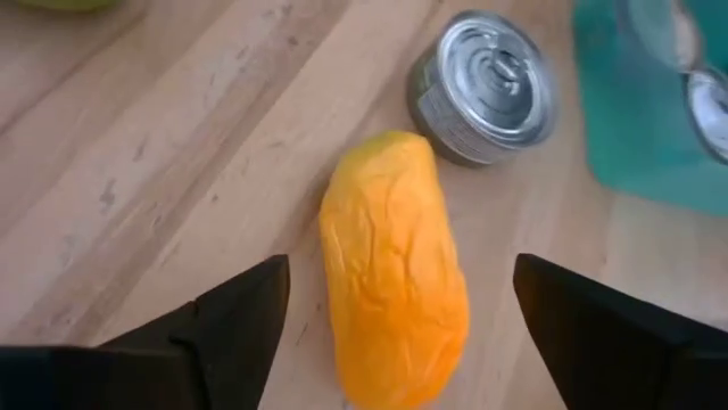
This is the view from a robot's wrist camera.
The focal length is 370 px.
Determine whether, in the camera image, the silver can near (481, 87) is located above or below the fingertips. above
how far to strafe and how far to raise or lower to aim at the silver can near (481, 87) right: 5.2cm, up: 4.7cm
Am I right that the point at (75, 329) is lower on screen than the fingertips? yep
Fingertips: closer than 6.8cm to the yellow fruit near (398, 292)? yep
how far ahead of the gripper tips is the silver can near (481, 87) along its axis 11.4cm
